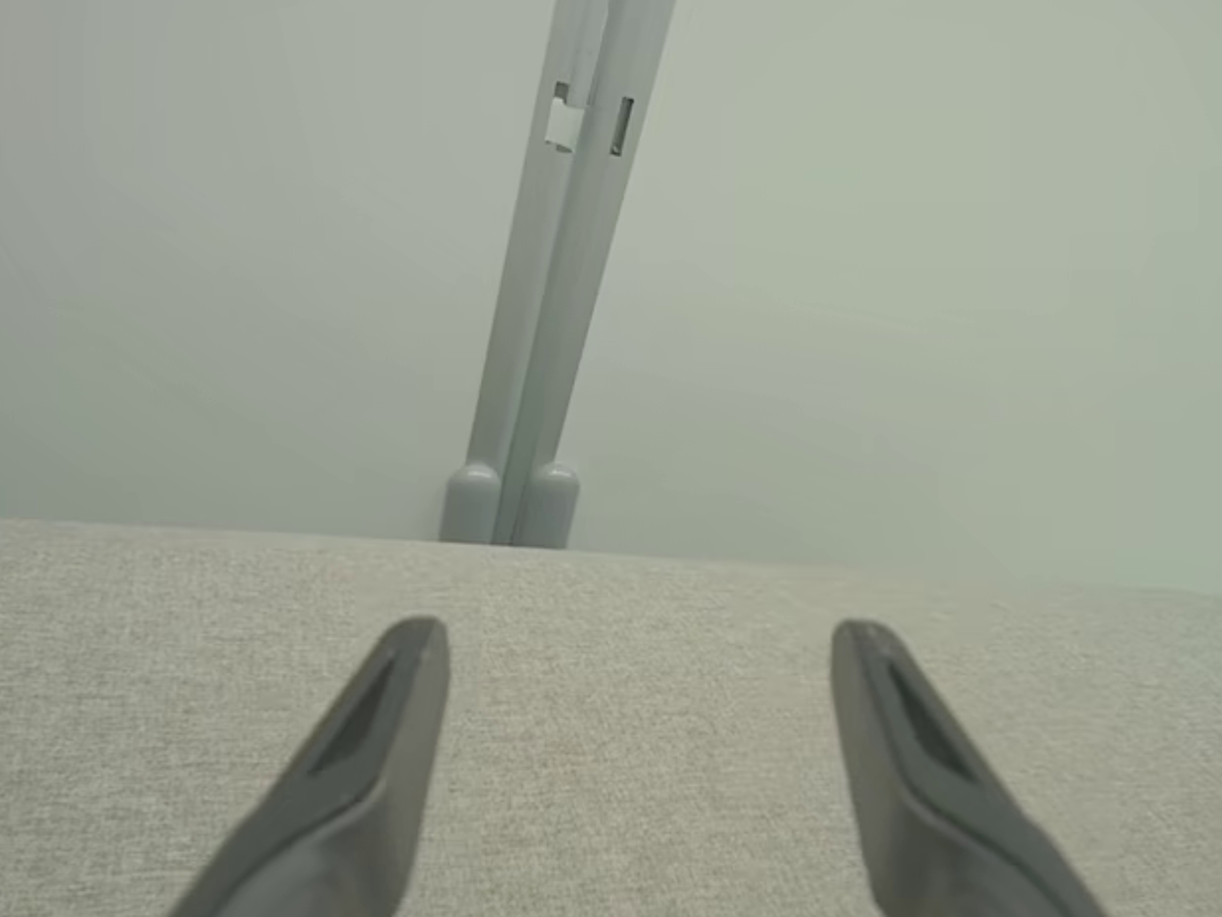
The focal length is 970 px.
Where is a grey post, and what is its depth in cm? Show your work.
Pixel: (569, 214)
Edges: (511, 215), (613, 237)
Apparent size = √((613 - 511)² + (237 - 215)²) = 104 px
True size ≈ 6.9 cm
Distance = focal length × true size / apparent size = 970 × 6.9 / 104 = 64.4 cm
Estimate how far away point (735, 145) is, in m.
0.617
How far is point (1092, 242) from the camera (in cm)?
75.4
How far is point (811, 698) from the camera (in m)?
0.331
